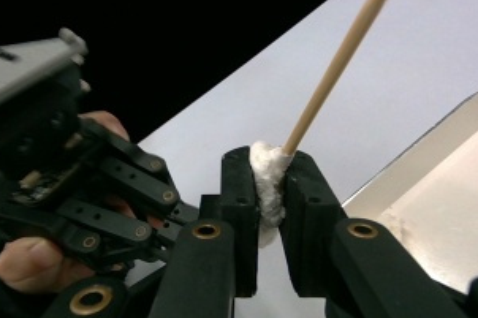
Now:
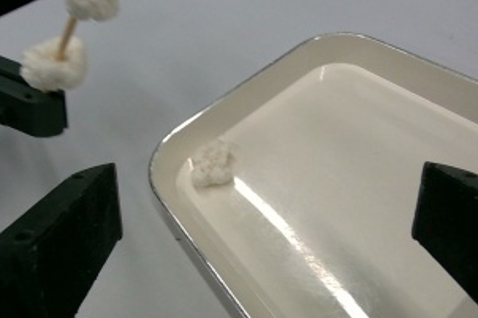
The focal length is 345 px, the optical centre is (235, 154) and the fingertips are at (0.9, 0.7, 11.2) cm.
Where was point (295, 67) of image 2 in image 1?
[463, 125]
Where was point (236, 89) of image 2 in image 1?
[400, 157]
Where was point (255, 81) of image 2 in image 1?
[419, 147]
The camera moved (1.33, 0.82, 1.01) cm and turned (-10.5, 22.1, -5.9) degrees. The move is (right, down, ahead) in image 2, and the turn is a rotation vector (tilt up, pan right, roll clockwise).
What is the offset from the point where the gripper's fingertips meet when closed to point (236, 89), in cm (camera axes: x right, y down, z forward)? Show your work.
Same point in image 1: (400, 157)
Lens distortion: small
With the camera's turn undone = (400, 157) rotated by (10.5, -22.1, 5.9) degrees = (259, 104)
Shift in x = 259 - 236 = 23 px
Pixels from centre = 259 - 235 = 24 px
Depth = (focal length × move right - pixels from centre × move ahead) / shift = (345 × 1.33 - 24 × 1.01) / 23 = (458.85 - 24.24) / 23 = 434.61 / 23 = 18.9 cm
Right of the camera = (x - centre x) × depth / focal length = (236 - 235) × 18.9 / 345 = 0.1 cm
Down from the camera = (y - centre y) × depth / focal length = (89 - 154) × 18.9 / 345 = -3.6 cm
Offset = (right, down, depth) - fingertips = (0.1, -3.6, 18.9) - (0.9, 0.7, 11.2) = (-0.8, -4.3, 7.7) cm
Would closing now pinch that exact spot? no
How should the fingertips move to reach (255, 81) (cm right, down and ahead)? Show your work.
Same point in image 1: (419, 147)
Lens distortion: small
With the camera's turn undone = (419, 147) rotated by (10.5, -22.1, 5.9) degrees = (275, 97)
Shift in x = 275 - 255 = 20 px
Pixels from centre = 275 - 235 = 40 px
Depth = (focal length × move right - pixels from centre × move ahead) / shift = (345 × 1.33 - 40 × 1.01) / 20 = (458.85 - 40.4) / 20 = 418.45 / 20 = 20.9 cm
Right of the camera = (x - centre x) × depth / focal length = (255 - 235) × 20.9 / 345 = 1.2 cm
Down from the camera = (y - centre y) × depth / focal length = (81 - 154) × 20.9 / 345 = -4.4 cm
Offset = (right, down, depth) - fingertips = (1.2, -4.4, 20.9) - (0.9, 0.7, 11.2) = (0.3, -5.1, 9.7) cm
Would closing now pinch that exact spot? no
